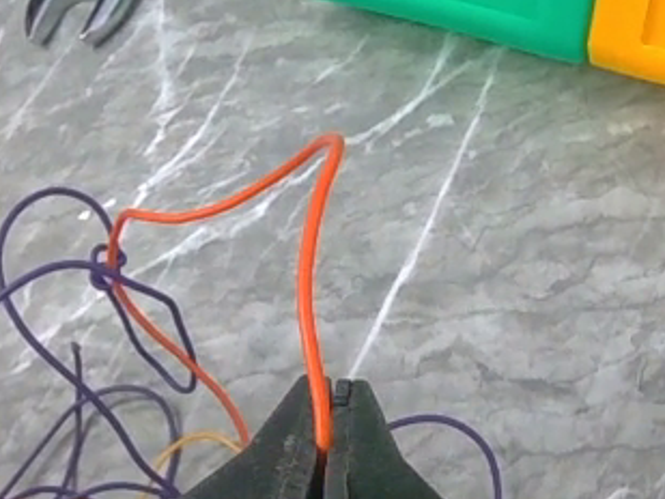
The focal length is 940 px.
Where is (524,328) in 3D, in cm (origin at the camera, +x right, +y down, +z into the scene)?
(5.5, 2.2, 26.3)

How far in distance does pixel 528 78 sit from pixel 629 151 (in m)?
0.045

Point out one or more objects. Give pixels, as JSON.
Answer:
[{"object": "orange cable", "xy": [306, 254]}]

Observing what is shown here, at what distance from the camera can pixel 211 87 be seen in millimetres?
352

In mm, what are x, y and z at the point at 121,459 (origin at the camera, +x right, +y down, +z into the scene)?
(-64, 64, 286)

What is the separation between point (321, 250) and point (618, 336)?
97 millimetres

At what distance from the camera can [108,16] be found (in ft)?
1.249

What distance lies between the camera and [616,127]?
0.284 meters

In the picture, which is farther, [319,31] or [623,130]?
[319,31]

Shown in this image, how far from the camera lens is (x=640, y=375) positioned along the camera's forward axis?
24.5cm

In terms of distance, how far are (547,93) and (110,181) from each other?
159 millimetres

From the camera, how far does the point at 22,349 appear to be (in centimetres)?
32.1

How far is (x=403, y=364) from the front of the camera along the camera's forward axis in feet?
0.887

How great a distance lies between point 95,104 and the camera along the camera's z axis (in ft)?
1.209

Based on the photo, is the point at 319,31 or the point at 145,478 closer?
the point at 145,478

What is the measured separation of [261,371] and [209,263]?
1.82 inches

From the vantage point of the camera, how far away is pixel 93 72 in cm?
37.7

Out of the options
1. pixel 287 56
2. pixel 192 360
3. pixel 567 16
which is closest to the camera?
pixel 567 16
